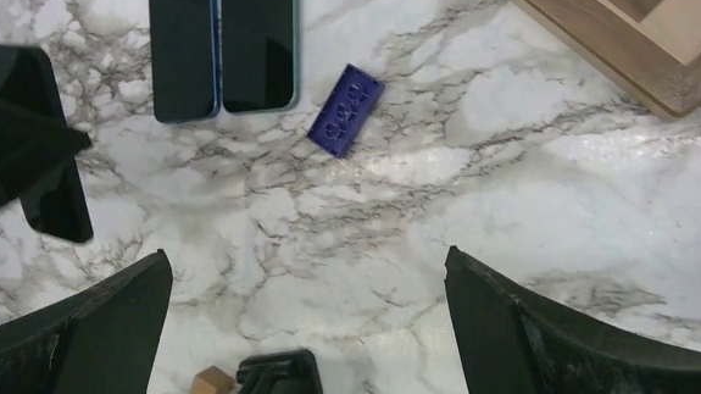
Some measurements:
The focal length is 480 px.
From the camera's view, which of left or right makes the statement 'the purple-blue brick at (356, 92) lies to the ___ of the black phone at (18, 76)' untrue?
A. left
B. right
A
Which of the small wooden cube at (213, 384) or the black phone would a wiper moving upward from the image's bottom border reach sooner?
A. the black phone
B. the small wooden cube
B
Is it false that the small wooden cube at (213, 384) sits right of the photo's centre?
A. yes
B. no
A
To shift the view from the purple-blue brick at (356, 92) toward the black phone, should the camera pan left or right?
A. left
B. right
A
